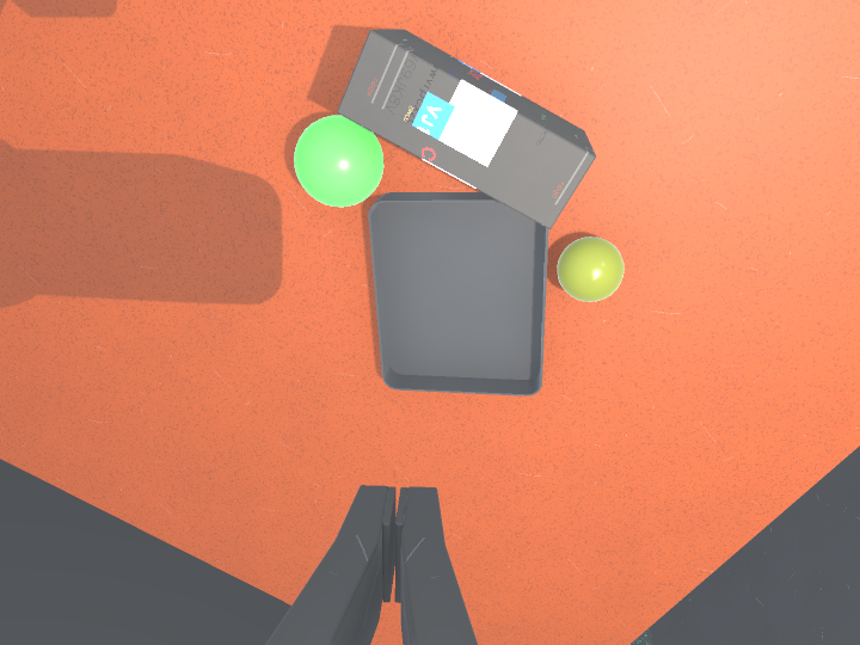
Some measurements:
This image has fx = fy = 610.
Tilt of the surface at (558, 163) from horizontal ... 0°
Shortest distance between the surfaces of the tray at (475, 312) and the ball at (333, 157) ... 7 millimetres
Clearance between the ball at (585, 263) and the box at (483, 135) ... 34 millimetres
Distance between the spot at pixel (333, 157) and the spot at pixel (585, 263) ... 168 millimetres
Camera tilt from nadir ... 27°
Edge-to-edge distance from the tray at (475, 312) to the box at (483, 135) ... 4 millimetres
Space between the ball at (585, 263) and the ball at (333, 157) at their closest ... 128 millimetres
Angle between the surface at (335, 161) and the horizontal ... 16°
